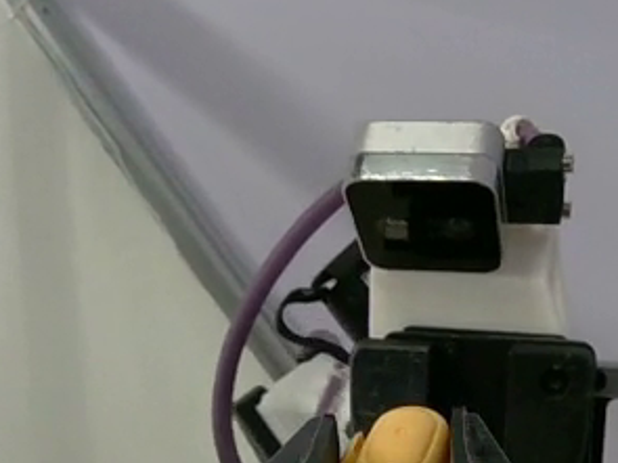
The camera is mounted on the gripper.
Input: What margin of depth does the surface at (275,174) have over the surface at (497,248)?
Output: about 59.0 cm
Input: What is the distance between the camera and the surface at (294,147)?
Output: about 79.3 cm
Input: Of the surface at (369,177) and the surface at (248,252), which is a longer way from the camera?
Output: the surface at (248,252)
